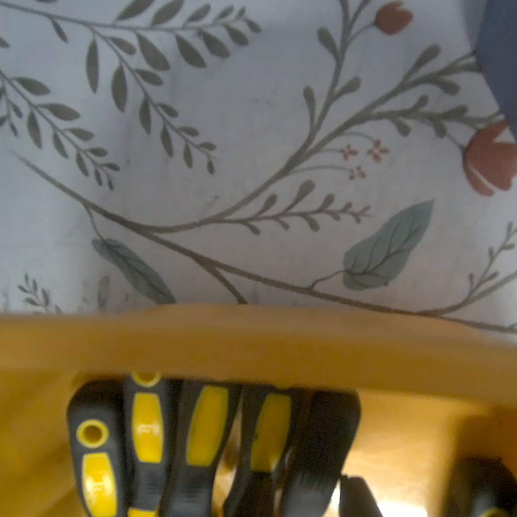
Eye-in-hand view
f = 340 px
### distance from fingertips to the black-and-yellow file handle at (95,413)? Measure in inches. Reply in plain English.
From the fingertips, the distance to the black-and-yellow file handle at (95,413) comes to 2.4 inches.

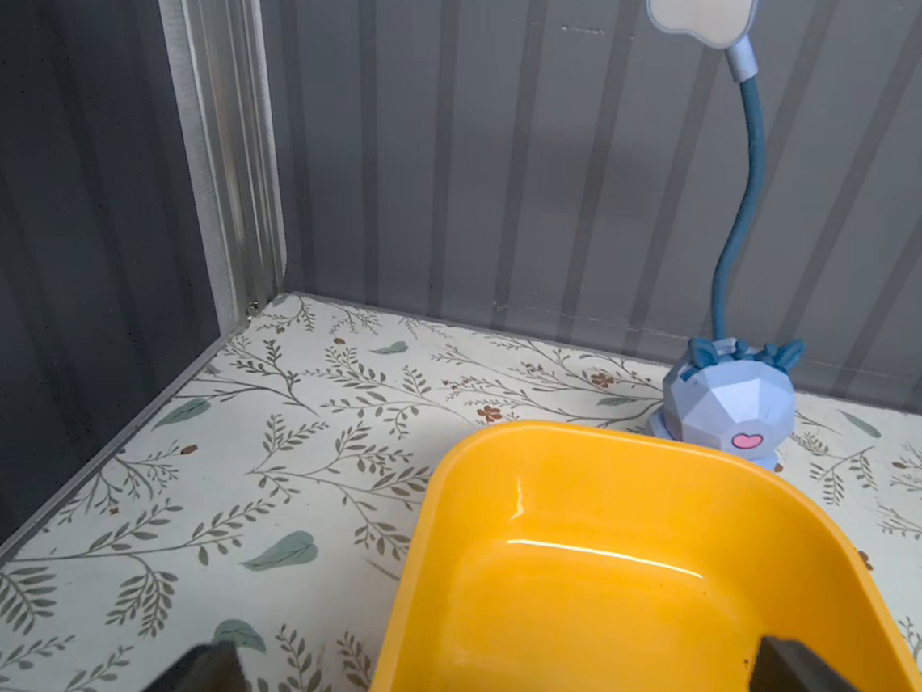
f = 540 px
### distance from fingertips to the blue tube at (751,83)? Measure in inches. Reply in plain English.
From the fingertips, the distance to the blue tube at (751,83) comes to 8.4 inches.

